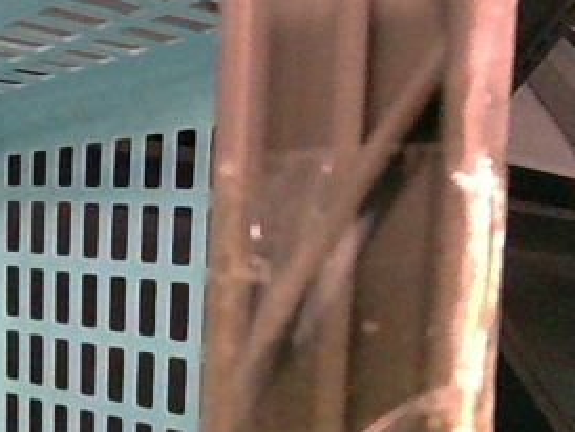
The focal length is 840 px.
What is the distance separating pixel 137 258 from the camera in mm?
308

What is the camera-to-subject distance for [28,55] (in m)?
0.249

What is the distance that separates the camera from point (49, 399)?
13.09 inches

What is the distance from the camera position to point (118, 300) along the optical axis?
1.028 feet

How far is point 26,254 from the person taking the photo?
339mm

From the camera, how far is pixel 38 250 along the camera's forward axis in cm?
33.6

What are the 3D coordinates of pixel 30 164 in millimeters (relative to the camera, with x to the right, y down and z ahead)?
(-104, -21, 337)

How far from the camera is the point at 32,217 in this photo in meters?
0.337

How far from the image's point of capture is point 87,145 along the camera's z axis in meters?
0.318

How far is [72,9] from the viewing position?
8.56 inches
